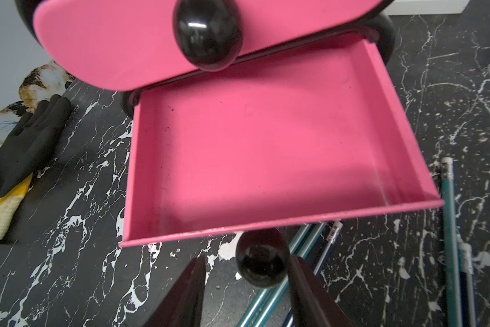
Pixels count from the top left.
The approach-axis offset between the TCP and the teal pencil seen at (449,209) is 6.0cm.
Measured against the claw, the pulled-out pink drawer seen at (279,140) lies right.
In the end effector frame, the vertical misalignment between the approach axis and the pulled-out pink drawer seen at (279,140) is 3.5cm up.
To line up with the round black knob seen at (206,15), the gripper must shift left.
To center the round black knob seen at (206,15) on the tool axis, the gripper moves 1.7cm left and 10.0cm up.
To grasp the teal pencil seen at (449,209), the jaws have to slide right.
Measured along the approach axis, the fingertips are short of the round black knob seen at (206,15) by 3.0cm.
